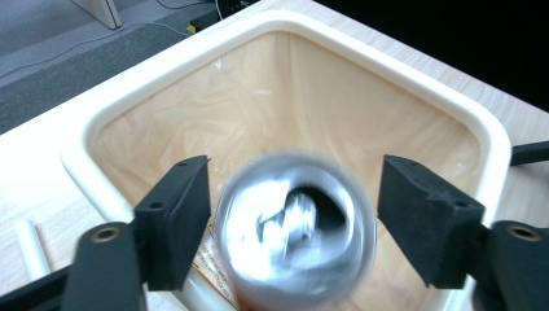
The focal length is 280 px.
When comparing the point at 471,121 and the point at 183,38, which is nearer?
the point at 471,121

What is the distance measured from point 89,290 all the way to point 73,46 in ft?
5.552

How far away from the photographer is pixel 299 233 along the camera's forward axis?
78 mm

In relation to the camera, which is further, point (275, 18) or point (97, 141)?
point (275, 18)

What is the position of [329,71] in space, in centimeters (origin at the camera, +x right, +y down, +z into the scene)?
(3.7, -5.7, 19.0)

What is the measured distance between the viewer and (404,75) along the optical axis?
15.9 cm

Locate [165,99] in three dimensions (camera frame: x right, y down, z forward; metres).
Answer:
(-0.058, -0.030, 0.149)

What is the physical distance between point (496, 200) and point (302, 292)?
10.0 centimetres

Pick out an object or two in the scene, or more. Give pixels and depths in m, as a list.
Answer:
- small white stick (26,245): 0.226 m

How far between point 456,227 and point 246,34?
15.1cm

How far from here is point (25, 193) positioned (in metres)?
0.251

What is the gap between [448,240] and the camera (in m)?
0.068

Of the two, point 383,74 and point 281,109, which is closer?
point 383,74

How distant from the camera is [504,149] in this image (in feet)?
0.431

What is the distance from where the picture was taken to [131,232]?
64 millimetres

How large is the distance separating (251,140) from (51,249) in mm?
185

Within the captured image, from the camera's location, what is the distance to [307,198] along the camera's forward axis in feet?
0.278

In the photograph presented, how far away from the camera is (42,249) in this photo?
0.225 meters
